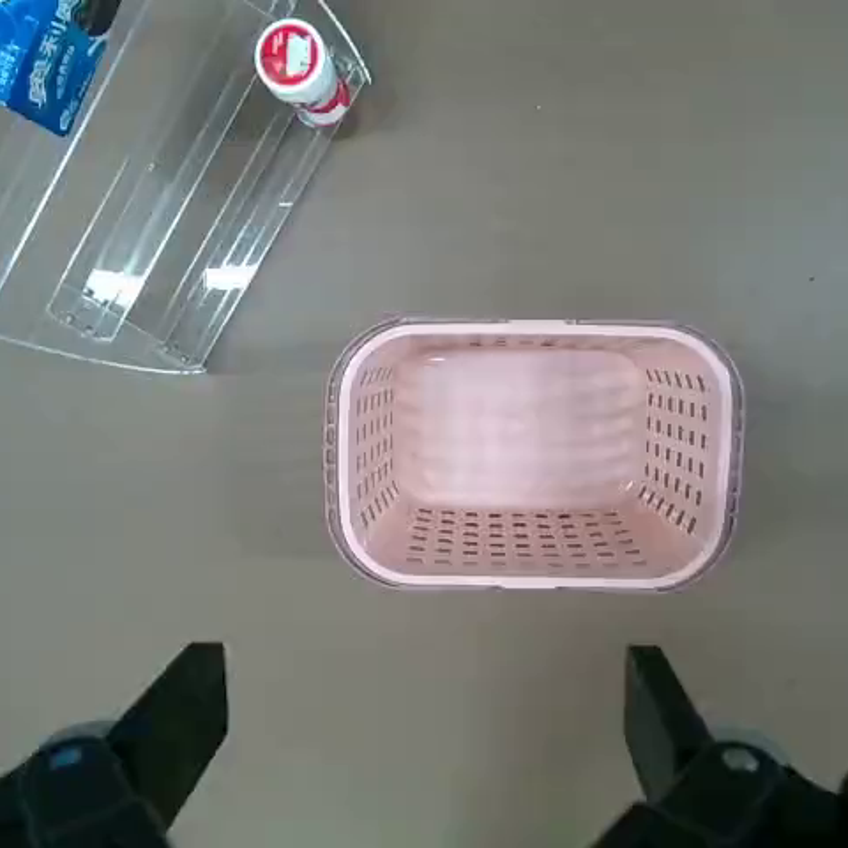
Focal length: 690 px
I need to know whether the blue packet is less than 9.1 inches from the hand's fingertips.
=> Nope.
